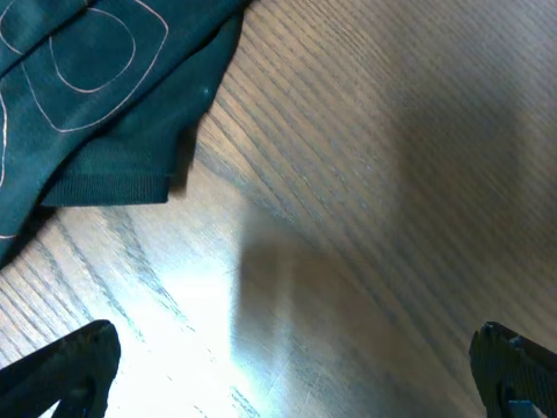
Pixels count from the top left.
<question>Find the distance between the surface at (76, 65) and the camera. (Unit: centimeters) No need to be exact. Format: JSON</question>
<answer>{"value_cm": 16}</answer>
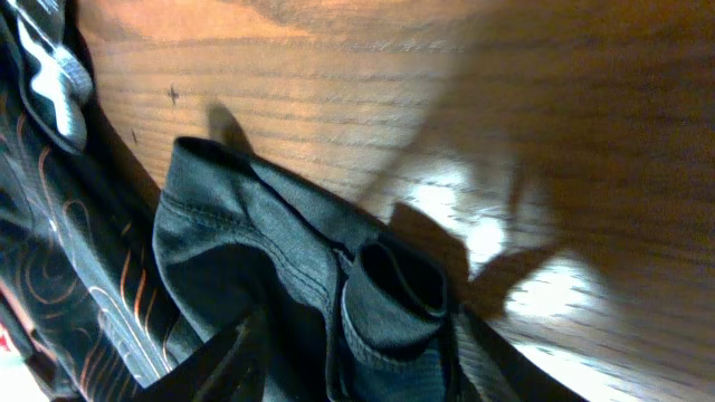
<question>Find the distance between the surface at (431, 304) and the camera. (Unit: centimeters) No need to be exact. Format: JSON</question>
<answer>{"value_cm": 8}</answer>
